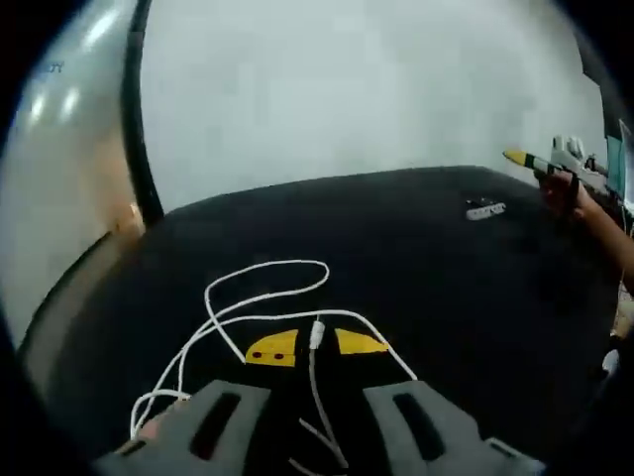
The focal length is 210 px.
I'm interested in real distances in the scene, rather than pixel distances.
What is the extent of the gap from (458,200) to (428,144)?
35.7cm

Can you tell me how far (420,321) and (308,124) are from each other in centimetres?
54.9

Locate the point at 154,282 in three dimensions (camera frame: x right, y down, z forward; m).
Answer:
(-0.233, 0.061, 0.219)

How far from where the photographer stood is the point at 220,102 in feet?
1.46

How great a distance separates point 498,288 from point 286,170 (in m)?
0.56

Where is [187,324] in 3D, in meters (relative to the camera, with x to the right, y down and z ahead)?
(-0.126, 0.081, 0.157)

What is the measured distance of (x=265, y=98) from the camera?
1.525 feet

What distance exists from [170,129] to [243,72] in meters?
0.27

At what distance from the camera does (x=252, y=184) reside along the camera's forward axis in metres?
0.58

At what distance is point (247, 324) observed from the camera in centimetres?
15.8

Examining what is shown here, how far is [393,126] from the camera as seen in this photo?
55.2 cm

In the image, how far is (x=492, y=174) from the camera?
0.54 metres

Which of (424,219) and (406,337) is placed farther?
(424,219)

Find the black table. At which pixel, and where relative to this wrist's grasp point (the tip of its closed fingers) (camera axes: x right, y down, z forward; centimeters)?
(416, 288), offset (8.9, -0.6, 4.9)

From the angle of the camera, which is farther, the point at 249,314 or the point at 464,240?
the point at 464,240

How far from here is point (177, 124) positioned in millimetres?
439

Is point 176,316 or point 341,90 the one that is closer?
point 176,316

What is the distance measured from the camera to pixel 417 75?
47.3 cm
